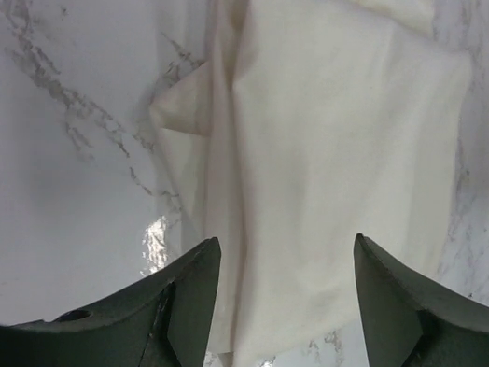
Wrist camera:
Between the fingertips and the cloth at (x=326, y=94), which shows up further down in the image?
The fingertips.

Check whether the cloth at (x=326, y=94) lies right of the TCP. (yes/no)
Yes.

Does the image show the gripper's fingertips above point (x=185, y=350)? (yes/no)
Yes.

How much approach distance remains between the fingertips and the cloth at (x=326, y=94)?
About 0.08 m.

